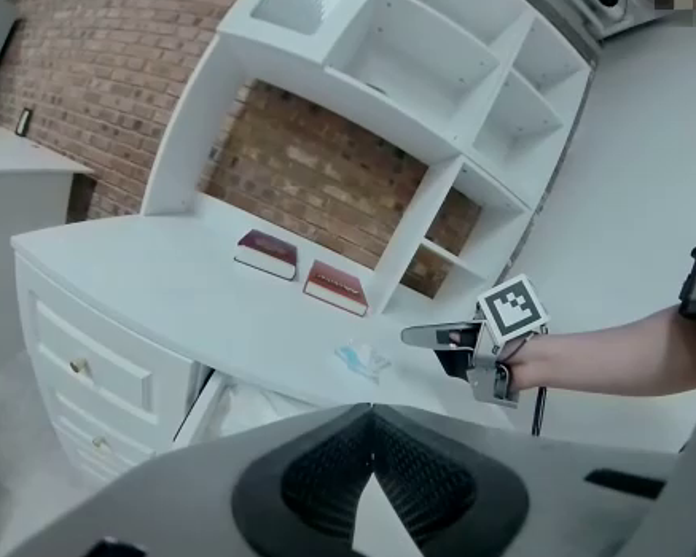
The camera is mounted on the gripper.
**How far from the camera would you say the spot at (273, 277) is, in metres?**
~0.60 metres

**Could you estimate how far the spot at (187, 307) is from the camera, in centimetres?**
~33 centimetres

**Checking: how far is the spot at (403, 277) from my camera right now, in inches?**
~38 inches

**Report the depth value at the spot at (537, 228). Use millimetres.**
~899 millimetres

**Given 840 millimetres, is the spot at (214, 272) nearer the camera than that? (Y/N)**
Y

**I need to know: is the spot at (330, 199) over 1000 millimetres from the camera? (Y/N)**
N

